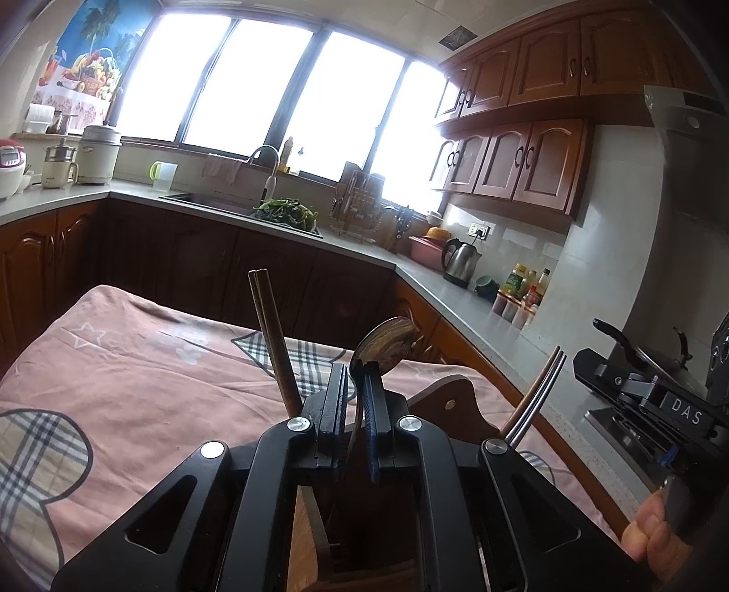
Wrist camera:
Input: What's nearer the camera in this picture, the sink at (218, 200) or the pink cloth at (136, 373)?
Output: the pink cloth
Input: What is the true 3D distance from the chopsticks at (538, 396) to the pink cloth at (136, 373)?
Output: 39.5cm
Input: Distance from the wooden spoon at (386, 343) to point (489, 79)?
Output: 161.6cm
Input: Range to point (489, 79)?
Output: 99.7cm
